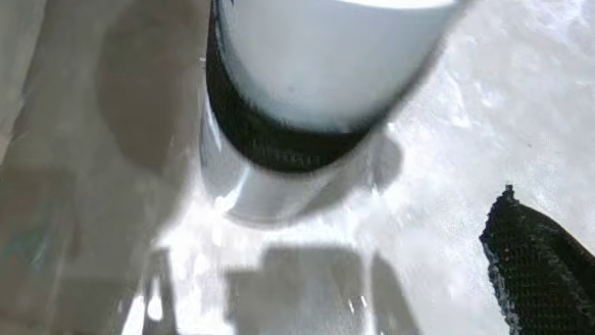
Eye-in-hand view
Operator: What depth does the camera see pixel <430, 197> at? No need to be exact. Tell me briefly.
Robot: Pixel <430, 197> sits 354 millimetres from the camera.
Operator: Tell me the distance from the viewpoint to pixel <464, 280>. No need to be exact. Tell me briefly.
Robot: In this image, the depth of pixel <464, 280> is roughly 348 millimetres.
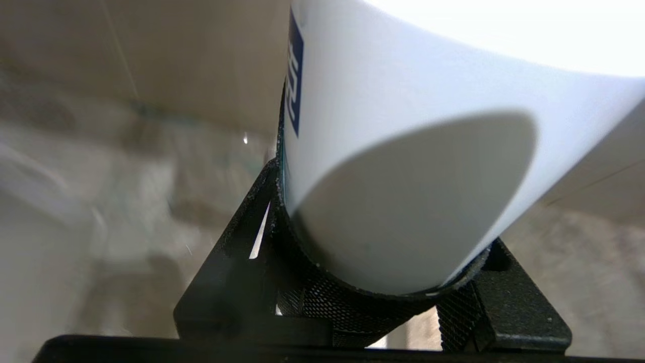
Operator: What depth does the camera see pixel <624, 299> at? No need to be exact. Tell me briefly.
Robot: Pixel <624, 299> sits 471 millimetres from the camera.
Operator: Tell me the distance from the viewpoint to pixel <176, 217>. No need to be exact. Tell me briefly.
Robot: In this image, the depth of pixel <176, 217> is roughly 387 millimetres.
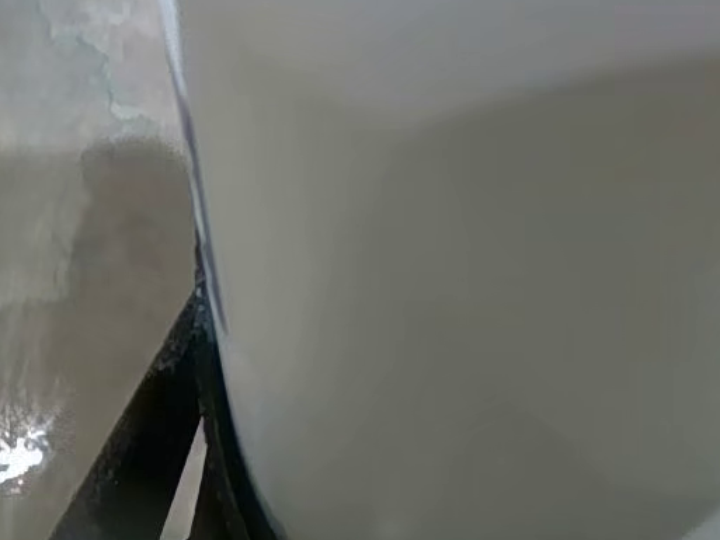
Operator: What depth does the camera see pixel <21, 441> at? No need to be exact. Tell me briefly.
Robot: Pixel <21, 441> sits 262 millimetres from the camera.
Operator: Tell me the distance from the viewpoint to pixel <11, 3>. No need to be exact. Tell me briefly.
Robot: In this image, the depth of pixel <11, 3> is roughly 297 millimetres.
